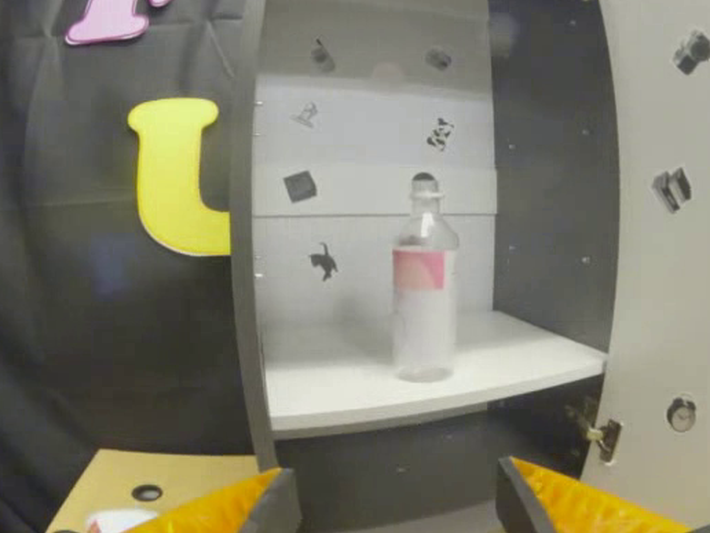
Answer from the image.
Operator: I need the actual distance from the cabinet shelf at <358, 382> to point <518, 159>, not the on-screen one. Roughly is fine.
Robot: 42 cm.
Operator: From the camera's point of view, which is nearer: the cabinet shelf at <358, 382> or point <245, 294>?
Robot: Point <245, 294>.
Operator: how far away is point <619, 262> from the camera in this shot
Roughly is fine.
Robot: 39 cm.
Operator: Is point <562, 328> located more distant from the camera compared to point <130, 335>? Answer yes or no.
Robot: No.
